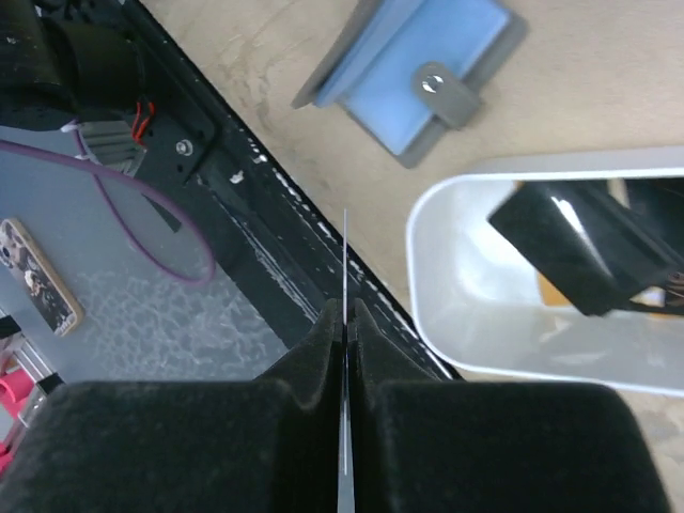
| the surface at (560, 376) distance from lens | 20.6 cm |
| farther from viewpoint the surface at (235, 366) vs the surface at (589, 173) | The surface at (235, 366) |
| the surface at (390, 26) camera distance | 21.9 cm |
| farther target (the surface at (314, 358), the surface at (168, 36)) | The surface at (168, 36) |
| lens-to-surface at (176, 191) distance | 37.3 cm |
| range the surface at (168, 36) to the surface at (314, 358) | 34.3 cm |
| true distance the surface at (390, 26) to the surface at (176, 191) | 24.1 cm |
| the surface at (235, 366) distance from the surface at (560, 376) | 30.9 cm |
